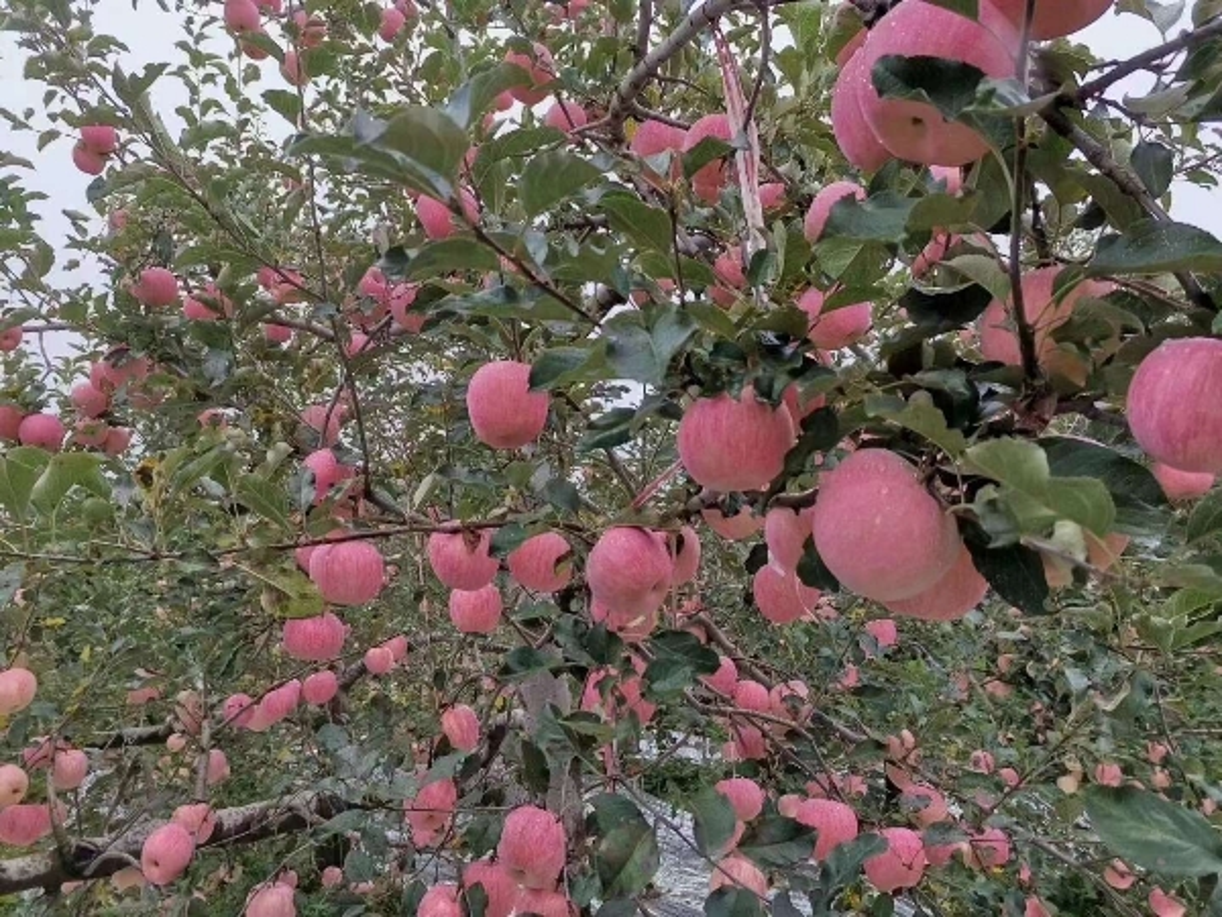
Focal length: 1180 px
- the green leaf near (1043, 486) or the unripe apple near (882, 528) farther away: The unripe apple
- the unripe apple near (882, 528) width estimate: 7.7 cm
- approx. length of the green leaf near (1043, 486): 7.6 cm
